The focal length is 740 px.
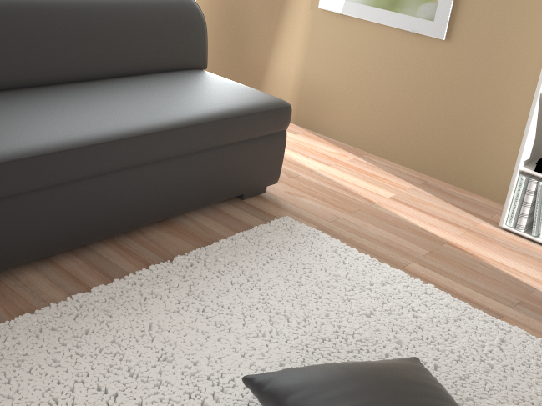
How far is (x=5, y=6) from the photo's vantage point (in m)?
2.76

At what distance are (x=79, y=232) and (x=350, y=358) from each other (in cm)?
101

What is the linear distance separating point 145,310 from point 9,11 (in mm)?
1313

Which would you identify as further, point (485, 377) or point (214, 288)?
point (214, 288)

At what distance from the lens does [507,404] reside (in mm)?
2268

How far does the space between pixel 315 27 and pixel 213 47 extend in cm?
85

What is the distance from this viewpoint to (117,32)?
316 centimetres

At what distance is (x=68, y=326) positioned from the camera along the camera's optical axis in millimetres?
2217

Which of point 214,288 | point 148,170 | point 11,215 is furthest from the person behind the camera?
point 148,170

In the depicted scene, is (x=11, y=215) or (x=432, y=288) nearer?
(x=11, y=215)

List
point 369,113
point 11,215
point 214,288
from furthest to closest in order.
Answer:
1. point 369,113
2. point 214,288
3. point 11,215

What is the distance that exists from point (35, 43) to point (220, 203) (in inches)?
41.8

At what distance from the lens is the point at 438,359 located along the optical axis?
242cm

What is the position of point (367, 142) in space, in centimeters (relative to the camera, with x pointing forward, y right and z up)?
(430, 56, 36)

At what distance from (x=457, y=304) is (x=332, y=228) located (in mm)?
688

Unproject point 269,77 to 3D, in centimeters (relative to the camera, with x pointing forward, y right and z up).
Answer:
(464, -1, 80)

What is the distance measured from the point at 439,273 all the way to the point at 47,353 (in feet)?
5.29

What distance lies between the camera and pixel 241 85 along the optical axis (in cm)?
340

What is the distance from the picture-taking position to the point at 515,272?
317cm

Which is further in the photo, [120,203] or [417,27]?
[417,27]

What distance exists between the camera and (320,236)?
3083mm

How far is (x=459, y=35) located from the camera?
3804 mm

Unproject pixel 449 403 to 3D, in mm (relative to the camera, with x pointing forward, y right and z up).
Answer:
(1984, 451, -504)
